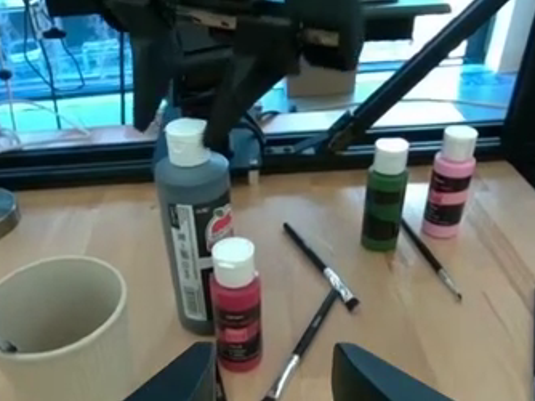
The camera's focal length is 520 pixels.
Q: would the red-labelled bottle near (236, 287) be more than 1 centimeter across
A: Yes
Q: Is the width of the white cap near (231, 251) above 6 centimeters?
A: No
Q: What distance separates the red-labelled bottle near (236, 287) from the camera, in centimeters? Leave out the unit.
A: 33
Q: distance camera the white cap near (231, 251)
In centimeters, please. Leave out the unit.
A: 33
